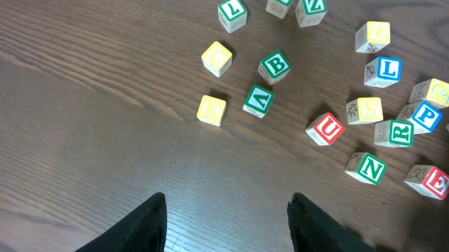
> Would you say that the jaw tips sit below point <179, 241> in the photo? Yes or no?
No
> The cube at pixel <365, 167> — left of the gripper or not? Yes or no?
No
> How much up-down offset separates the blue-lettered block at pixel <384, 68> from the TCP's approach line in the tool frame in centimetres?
1.1 up
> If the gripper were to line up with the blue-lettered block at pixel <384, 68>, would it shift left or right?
right
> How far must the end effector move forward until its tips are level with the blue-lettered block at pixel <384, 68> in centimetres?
22.3
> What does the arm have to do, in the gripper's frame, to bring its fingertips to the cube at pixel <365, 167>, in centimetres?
16.9 right, then 9.4 down, then 15.4 forward
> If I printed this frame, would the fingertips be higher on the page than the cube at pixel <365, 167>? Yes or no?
No
